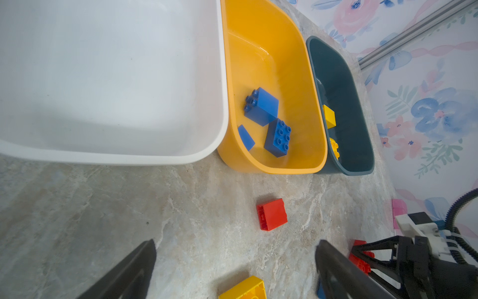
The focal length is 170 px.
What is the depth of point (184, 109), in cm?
20.4
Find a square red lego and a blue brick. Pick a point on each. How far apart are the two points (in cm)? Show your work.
Square red lego: at (271, 212), depth ≈ 22.4 cm
Blue brick: at (261, 108), depth ≈ 23.3 cm
Difference across the image ≈ 13.3 cm
Depth difference = 23.3 - 22.4 = 0.9 cm
Total distance = sqrt(difference across the image^2 + depth difference^2) = sqrt(13.3^2 + 0.9^2) = 13.3 cm
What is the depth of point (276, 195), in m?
0.256
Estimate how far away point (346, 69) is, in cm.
37.0
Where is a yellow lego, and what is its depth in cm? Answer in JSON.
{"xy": [256, 289], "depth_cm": 18.0}
